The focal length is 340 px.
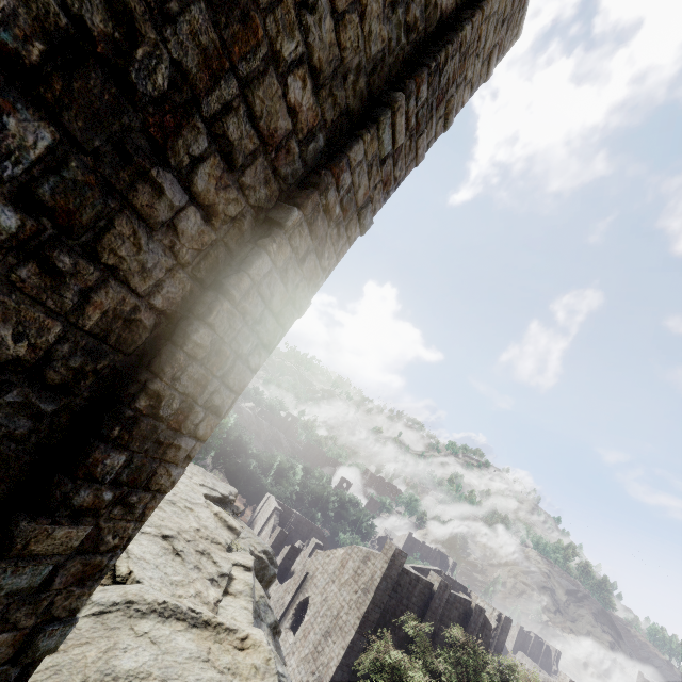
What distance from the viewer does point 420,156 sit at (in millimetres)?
5656

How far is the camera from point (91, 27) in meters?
2.02

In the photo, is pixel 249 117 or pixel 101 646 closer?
pixel 249 117

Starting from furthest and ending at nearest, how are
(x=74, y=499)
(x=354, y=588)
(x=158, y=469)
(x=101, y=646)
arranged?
(x=354, y=588) → (x=101, y=646) → (x=158, y=469) → (x=74, y=499)

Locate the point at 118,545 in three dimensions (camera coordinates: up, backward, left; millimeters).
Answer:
(-2134, -3566, 2324)

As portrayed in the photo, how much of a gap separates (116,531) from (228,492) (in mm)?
14597

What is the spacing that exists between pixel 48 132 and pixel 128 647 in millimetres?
6303

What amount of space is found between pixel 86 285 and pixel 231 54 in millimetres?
2173

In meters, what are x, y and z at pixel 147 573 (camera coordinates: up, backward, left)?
(-4.53, -6.63, 3.76)

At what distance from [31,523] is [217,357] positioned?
195 cm

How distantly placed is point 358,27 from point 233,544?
572 inches

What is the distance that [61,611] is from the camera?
10.7 ft

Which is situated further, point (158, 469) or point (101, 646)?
point (101, 646)

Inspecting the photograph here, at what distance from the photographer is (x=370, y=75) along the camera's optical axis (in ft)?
14.0

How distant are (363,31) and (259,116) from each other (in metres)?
1.84

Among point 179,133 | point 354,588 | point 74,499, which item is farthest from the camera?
point 354,588

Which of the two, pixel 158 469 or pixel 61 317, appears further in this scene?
pixel 158 469

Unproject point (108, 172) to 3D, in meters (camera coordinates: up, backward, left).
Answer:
(1.19, -2.39, 1.64)

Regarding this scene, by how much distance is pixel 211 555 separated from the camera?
8.73 metres

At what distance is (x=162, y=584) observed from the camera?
6.71 metres

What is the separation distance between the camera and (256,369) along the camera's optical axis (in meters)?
4.36

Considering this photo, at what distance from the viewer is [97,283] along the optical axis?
2627 millimetres

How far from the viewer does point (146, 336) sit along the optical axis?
10.4 ft
